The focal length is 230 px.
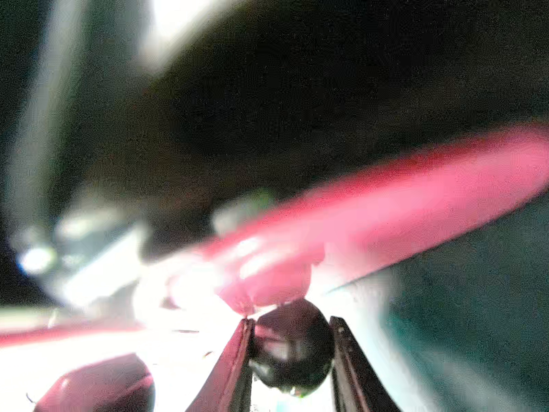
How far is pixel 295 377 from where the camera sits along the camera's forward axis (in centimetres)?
7.5

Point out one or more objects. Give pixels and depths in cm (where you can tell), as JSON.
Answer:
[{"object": "black knob", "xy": [292, 349], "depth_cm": 7.8}, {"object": "bottom drawer", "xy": [413, 199]}]

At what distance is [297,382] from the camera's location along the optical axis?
75 millimetres

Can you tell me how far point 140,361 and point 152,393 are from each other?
11mm

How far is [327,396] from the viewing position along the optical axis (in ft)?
0.370

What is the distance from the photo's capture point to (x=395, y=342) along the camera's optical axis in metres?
0.082

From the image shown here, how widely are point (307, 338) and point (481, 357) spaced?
47 millimetres

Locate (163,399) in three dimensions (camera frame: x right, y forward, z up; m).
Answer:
(-0.036, 0.078, -0.058)

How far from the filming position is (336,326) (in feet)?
0.272

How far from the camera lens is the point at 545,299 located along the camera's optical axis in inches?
1.64

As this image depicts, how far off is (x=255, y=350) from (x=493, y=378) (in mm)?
66

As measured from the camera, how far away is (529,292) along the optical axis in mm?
44

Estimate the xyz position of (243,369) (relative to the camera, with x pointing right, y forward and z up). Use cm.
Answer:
(-1.0, 8.0, -5.2)

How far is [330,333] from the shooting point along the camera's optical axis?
0.265ft
